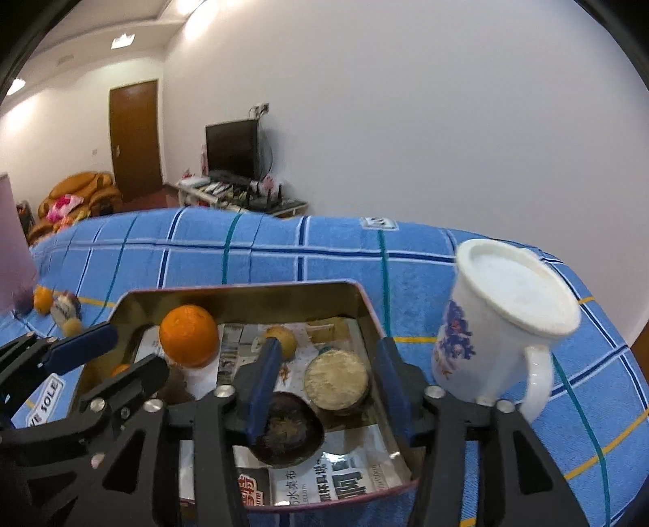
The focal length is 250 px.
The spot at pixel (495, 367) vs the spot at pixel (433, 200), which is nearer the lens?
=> The spot at pixel (495, 367).
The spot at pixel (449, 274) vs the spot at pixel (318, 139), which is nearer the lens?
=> The spot at pixel (449, 274).
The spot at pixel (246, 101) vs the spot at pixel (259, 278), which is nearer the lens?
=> The spot at pixel (259, 278).
